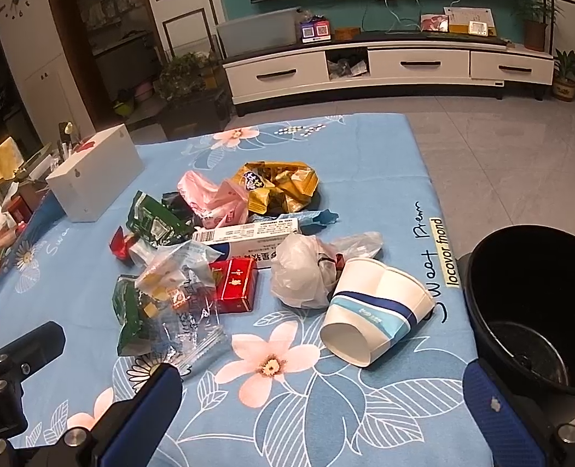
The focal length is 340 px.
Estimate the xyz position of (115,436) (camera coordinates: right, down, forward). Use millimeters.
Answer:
(-46, 50, 66)

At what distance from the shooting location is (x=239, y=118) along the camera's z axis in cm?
215.6

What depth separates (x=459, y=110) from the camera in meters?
1.66

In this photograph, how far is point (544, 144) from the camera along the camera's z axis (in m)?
1.27

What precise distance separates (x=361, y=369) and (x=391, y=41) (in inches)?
77.77

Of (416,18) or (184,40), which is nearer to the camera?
(416,18)

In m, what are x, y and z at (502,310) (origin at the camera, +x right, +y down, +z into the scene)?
(0.308, 0.106, 0.405)

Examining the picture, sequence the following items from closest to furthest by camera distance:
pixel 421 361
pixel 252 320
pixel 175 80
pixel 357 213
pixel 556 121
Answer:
pixel 421 361, pixel 252 320, pixel 357 213, pixel 556 121, pixel 175 80

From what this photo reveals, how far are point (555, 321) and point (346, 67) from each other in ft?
6.38

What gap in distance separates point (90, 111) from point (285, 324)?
3.50 m

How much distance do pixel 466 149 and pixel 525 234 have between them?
3.862 ft

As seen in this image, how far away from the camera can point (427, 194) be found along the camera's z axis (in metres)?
0.43

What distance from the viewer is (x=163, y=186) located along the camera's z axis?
62.4cm

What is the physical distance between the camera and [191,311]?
32.3cm

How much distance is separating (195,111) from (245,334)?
1944 millimetres

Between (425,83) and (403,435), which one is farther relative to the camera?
(425,83)

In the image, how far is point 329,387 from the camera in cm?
26.3

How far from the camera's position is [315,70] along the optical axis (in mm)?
1888

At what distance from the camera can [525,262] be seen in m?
0.35

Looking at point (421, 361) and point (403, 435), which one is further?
point (421, 361)

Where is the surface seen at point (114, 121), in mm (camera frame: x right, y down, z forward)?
(-1896, -1247, 3176)

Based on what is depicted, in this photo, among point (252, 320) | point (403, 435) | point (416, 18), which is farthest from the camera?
point (416, 18)

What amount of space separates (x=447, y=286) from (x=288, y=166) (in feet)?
0.85
